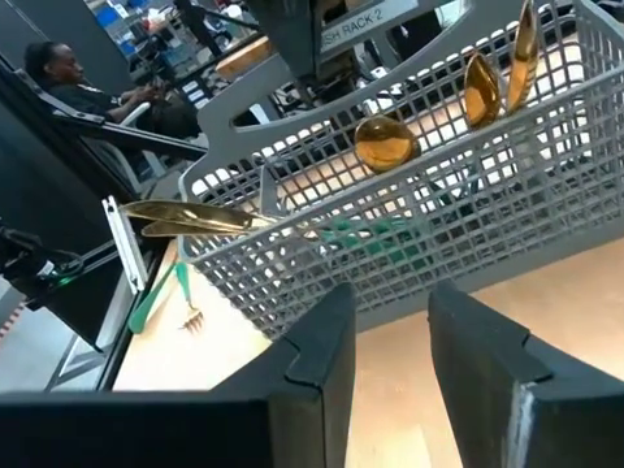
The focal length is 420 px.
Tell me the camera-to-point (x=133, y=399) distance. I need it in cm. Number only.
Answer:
3.5
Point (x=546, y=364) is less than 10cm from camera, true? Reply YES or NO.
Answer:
YES
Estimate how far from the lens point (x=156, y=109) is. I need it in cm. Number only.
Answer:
240.5
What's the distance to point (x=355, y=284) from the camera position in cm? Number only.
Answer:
32.2
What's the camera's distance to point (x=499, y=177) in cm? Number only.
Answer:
26.2
